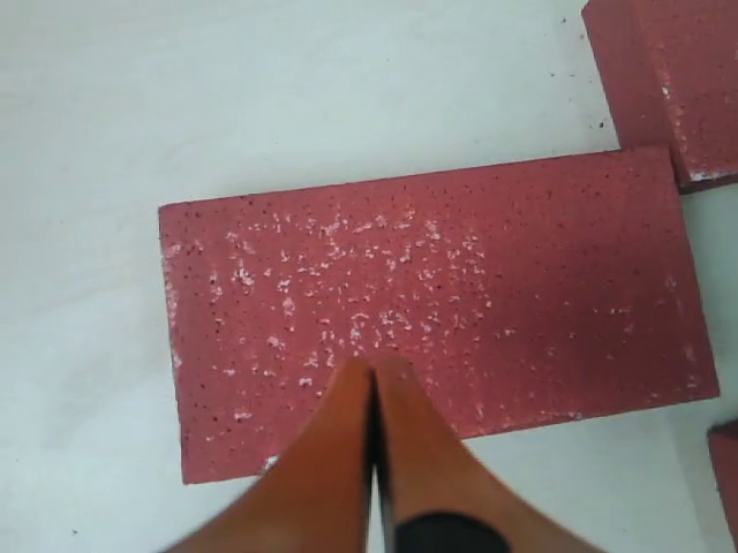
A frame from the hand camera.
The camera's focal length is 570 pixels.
The z-distance from the camera to the loose brick at 427,311 is twenty-five centimetres.
Measured from the camera, point 40,356 is twenty-eight centimetres away.
Between point 142,316 and the loose brick at 427,311, the distance is fifteen centimetres.
Point 429,85 and point 216,76 sit about twelve centimetres from each other.
Measured from the camera, point 582,469 is thirty centimetres away.
